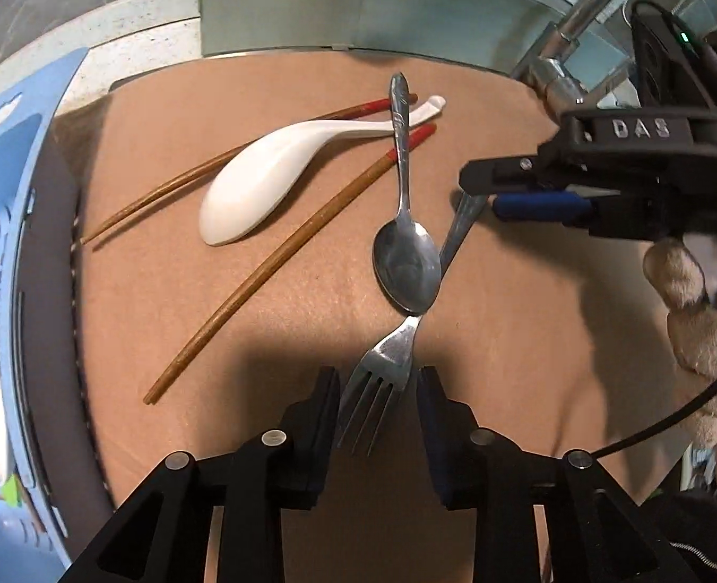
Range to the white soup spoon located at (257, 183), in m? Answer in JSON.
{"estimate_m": 0.136}
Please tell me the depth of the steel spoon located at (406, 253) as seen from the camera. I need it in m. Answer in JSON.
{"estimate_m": 0.153}
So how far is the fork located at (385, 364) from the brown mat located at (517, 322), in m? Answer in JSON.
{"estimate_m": 0.081}
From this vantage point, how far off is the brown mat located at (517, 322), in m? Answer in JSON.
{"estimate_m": 0.166}
